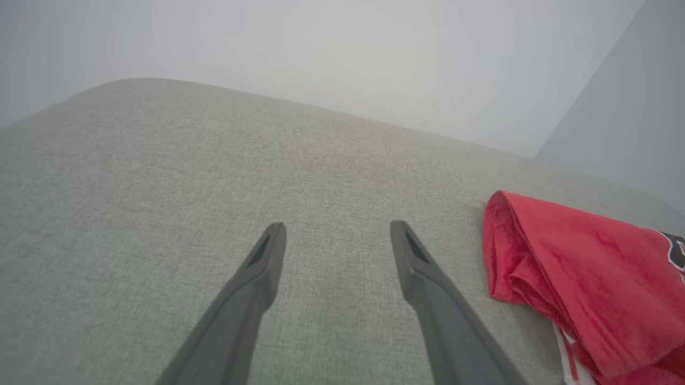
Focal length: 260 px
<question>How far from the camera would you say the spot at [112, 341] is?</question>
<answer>13.2cm.</answer>
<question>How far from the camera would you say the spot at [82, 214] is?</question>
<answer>18.2cm.</answer>
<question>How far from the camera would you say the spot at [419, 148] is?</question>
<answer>35.0cm.</answer>
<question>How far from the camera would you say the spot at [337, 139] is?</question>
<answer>32.9cm.</answer>
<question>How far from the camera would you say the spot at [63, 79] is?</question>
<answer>53.8cm.</answer>
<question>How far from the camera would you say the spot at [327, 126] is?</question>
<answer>35.8cm.</answer>
